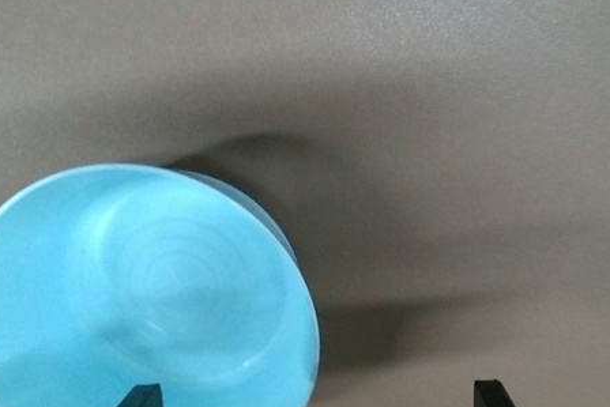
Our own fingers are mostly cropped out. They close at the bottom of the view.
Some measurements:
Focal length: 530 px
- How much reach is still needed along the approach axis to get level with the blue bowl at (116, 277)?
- Around 5.4 cm.
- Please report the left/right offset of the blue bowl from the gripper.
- 8.6 cm to the left.
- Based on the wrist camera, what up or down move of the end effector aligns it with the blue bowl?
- 2.4 cm up.
